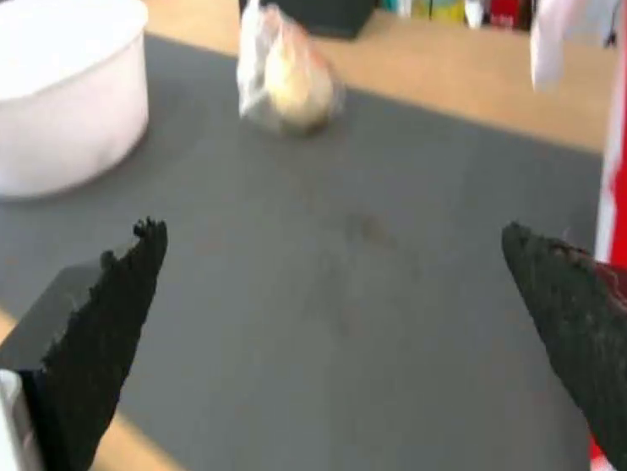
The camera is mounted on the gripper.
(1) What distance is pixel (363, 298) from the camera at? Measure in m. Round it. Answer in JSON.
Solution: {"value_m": 0.31}
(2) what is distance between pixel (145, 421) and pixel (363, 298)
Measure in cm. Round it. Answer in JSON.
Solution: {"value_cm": 16}
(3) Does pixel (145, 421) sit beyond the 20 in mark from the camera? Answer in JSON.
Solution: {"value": false}
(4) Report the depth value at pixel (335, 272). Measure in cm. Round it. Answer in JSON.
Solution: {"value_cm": 32}
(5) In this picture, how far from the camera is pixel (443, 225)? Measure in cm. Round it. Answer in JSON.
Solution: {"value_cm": 35}
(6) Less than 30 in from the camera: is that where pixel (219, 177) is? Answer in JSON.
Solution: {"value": true}
